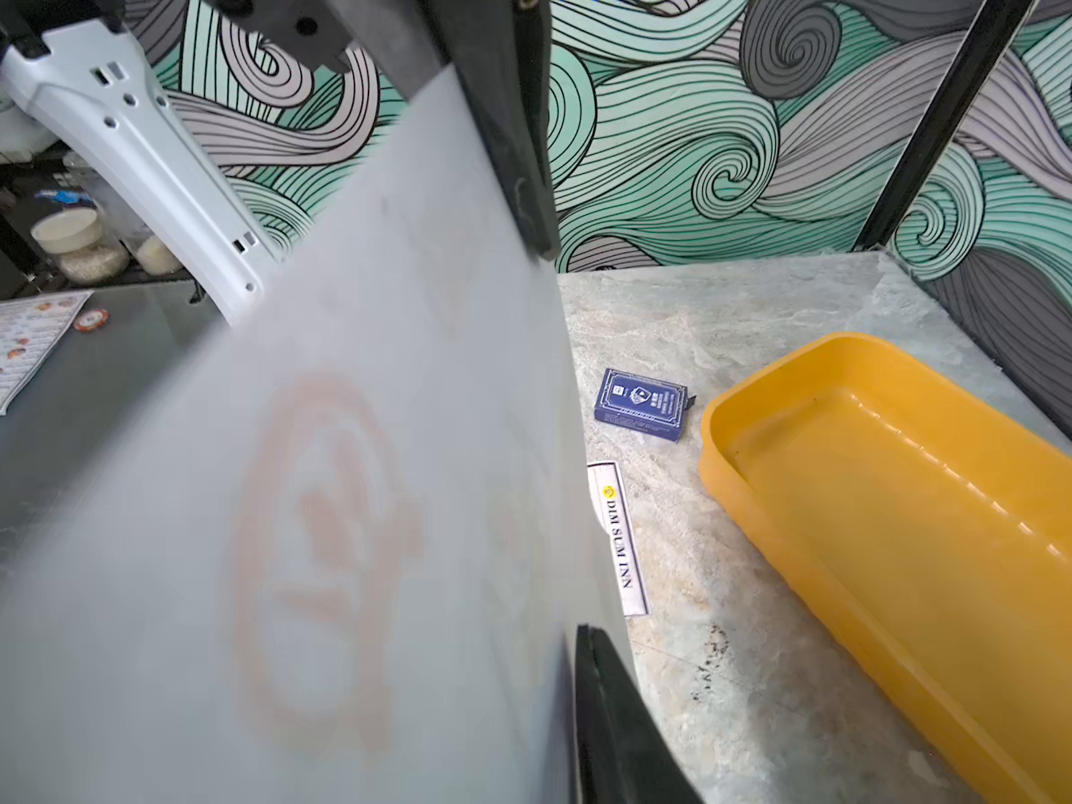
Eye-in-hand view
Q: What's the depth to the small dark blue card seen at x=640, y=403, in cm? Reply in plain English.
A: The distance between the lens and the small dark blue card seen at x=640, y=403 is 49.2 cm.
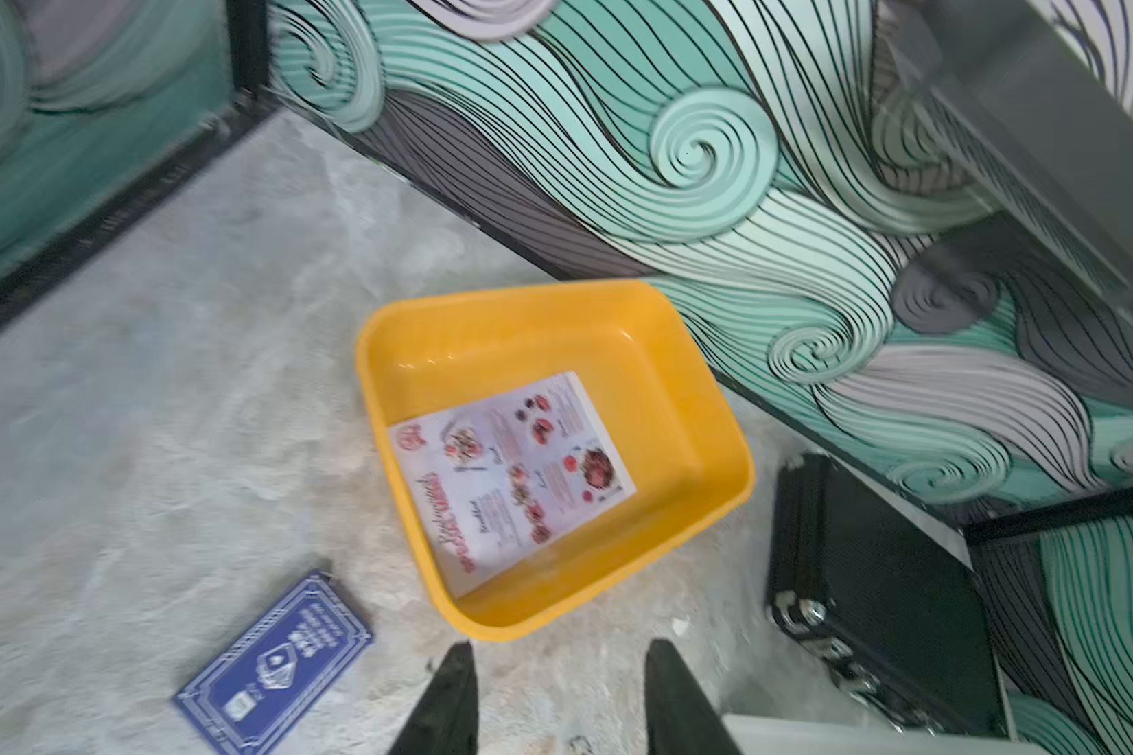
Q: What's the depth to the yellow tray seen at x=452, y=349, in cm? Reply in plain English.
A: The distance between the lens and the yellow tray seen at x=452, y=349 is 44.1 cm.
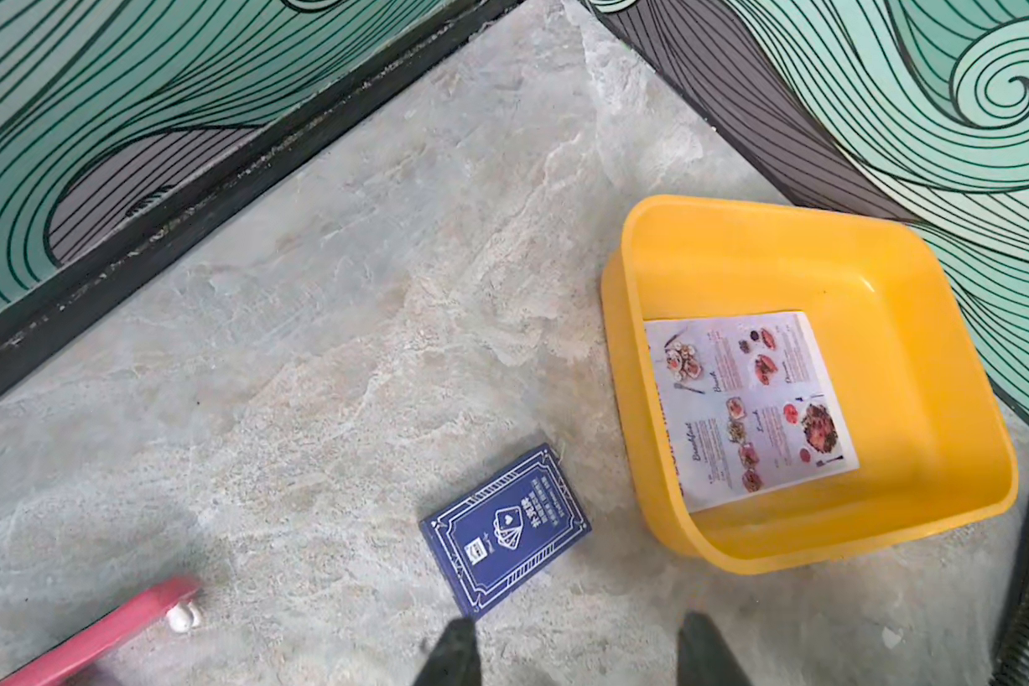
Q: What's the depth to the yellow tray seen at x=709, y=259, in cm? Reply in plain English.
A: The distance between the lens and the yellow tray seen at x=709, y=259 is 49.9 cm.
